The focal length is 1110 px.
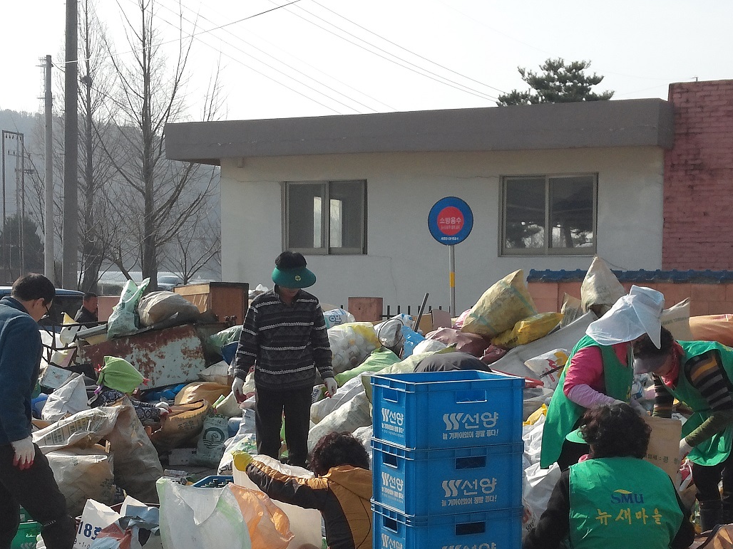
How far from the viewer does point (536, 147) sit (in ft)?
50.2

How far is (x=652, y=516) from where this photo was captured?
4140 mm

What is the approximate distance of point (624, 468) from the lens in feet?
13.9

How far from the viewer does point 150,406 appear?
1017 cm

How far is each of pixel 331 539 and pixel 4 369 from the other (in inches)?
73.6

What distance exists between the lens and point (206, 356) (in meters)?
11.3

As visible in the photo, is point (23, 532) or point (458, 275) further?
point (458, 275)

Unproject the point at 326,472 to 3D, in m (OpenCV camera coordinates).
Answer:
(-0.19, 0.93, 5.16)

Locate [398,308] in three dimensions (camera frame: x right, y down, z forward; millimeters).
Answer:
(470, 515, 16436)

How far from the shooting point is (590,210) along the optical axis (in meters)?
15.7

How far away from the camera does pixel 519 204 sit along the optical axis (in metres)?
16.0

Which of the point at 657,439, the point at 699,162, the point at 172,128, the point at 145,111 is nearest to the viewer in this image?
the point at 657,439

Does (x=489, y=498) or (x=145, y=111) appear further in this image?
(x=145, y=111)

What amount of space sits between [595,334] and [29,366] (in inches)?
111

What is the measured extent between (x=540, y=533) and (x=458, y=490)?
1.25 feet

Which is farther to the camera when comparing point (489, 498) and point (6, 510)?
point (6, 510)

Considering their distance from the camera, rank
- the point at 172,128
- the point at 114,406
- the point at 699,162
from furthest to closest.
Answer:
the point at 172,128 > the point at 699,162 > the point at 114,406

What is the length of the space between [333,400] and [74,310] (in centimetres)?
639

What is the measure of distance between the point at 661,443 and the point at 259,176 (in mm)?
12685

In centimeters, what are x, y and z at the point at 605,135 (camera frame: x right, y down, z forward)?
(319, -184, 1496)

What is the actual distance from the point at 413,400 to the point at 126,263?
47.3 m

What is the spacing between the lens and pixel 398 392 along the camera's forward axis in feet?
14.5

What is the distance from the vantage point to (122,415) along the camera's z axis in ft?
26.5
